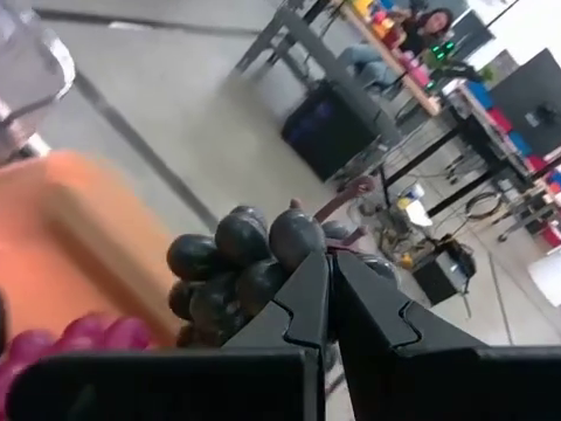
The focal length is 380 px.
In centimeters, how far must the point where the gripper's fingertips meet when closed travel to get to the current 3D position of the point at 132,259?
15.1

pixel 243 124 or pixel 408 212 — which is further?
pixel 408 212

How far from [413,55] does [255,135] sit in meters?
1.19

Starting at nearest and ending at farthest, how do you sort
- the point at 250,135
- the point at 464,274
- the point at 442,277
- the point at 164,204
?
the point at 164,204
the point at 250,135
the point at 442,277
the point at 464,274

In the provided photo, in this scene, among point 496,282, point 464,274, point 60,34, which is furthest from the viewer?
point 496,282

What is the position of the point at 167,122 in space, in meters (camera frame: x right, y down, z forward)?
(-0.546, -0.430, 1.875)

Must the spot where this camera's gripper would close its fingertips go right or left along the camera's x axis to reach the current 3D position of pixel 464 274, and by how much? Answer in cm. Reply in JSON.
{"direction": "right", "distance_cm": 136.0}

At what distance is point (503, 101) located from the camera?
8.058 ft

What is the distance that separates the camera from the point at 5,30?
176 millimetres

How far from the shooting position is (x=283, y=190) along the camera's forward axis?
2.23 metres

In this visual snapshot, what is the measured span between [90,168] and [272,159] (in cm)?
217.0

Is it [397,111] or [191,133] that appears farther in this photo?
[397,111]

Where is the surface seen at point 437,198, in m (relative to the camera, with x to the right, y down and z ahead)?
(1.639, -0.129, 3.866)

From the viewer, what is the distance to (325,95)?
2.38 m

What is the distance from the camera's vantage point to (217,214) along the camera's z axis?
67.60 inches

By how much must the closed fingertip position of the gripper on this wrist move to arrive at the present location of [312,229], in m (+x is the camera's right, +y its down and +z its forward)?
(-0.007, -0.012, 0.007)

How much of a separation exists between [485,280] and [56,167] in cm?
419.3

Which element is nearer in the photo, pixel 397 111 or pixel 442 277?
pixel 442 277

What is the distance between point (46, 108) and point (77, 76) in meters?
1.72

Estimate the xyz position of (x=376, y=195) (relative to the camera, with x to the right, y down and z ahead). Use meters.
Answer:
(0.778, -0.119, 3.021)

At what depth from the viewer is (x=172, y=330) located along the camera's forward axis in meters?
0.23

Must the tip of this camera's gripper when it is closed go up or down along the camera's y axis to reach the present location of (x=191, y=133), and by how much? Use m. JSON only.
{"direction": "up", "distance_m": 0.405}

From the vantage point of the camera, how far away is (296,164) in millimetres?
2519

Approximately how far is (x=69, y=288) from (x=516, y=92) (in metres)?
2.87

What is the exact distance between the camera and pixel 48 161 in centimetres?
18.5

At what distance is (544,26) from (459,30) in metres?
1.12

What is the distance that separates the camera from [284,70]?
3.40 metres
